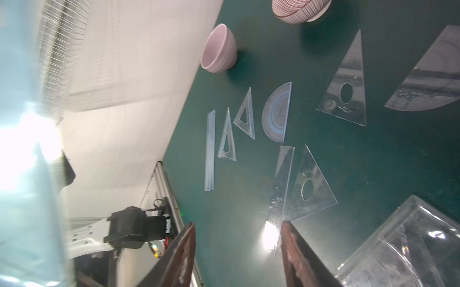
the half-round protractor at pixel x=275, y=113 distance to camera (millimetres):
305
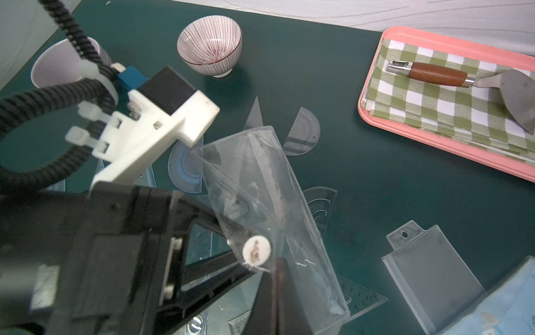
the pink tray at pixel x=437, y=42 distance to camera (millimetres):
347
